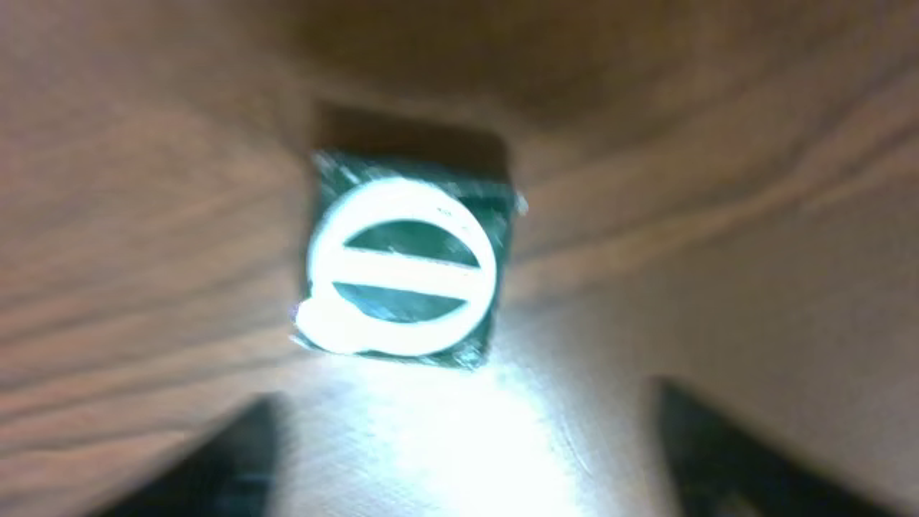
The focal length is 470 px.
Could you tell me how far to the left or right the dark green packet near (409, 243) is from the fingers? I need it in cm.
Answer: 1.4 left
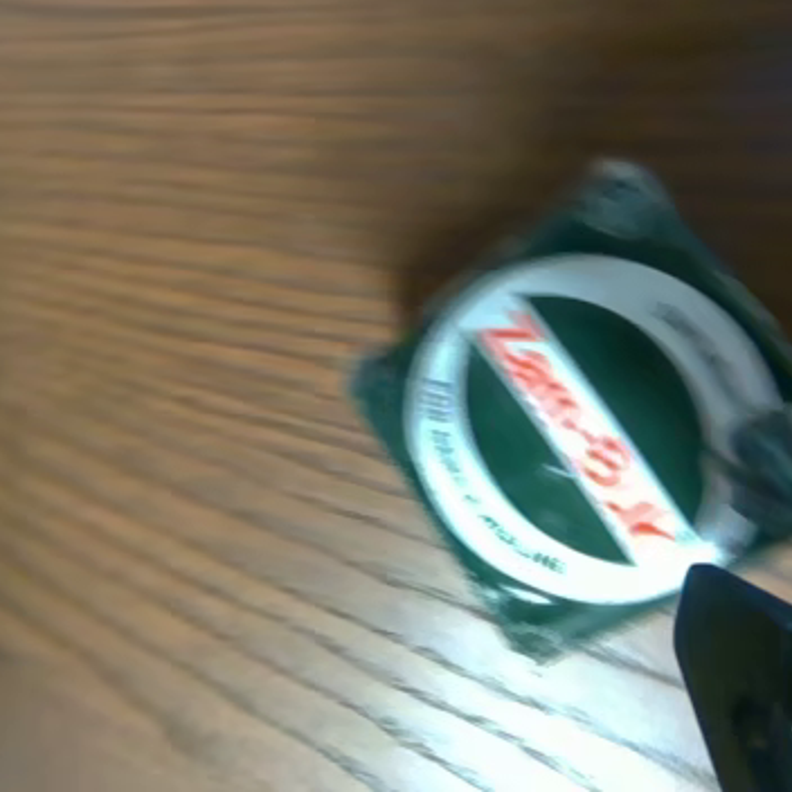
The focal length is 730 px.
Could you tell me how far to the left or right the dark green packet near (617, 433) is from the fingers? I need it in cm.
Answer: 4.9 right
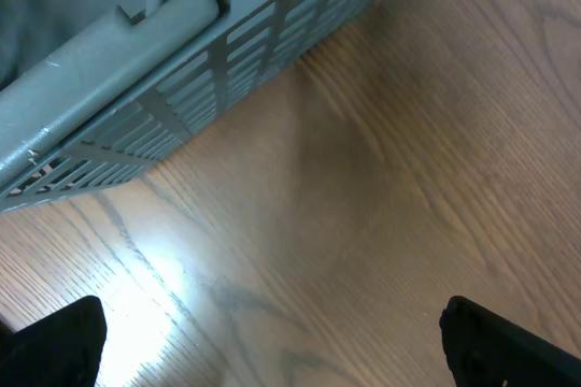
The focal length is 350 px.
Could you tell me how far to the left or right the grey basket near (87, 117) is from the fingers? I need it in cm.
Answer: 4.2 left
